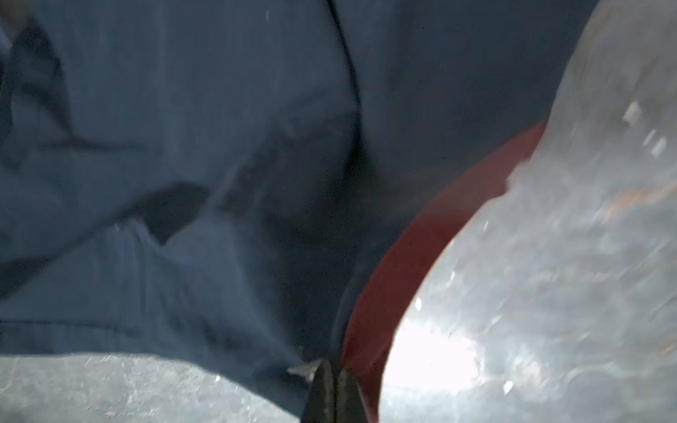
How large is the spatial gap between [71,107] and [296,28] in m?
0.26

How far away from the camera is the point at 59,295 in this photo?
342 mm

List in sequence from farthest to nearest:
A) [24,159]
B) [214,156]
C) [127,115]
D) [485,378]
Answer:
[24,159]
[127,115]
[214,156]
[485,378]

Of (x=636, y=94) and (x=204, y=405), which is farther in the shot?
(x=204, y=405)

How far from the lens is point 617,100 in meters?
0.19

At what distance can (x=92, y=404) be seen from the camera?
36.3 cm

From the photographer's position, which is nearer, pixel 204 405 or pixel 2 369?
pixel 204 405

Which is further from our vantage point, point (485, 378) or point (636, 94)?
point (485, 378)

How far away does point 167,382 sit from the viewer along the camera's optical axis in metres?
0.32

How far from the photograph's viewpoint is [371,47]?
0.21 m

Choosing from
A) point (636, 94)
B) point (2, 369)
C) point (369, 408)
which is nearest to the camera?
point (369, 408)

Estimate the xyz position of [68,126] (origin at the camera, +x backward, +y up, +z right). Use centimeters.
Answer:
(-32.1, 8.4, -28.2)

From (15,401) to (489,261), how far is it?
0.60 meters

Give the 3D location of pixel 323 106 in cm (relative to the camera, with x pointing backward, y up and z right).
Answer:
(-22.4, 7.2, -1.2)

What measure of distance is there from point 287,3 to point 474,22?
0.13 meters

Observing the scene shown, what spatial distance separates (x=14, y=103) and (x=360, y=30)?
1.230ft

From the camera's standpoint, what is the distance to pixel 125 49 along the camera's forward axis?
28.5 cm

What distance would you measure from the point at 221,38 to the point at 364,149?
144 millimetres

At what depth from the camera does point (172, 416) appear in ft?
1.06

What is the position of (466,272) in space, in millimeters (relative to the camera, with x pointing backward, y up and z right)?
(-225, -41, 93)

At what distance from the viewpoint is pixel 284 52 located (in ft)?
0.75

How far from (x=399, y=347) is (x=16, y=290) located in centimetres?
41.8

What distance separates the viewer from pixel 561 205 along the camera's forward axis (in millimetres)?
204
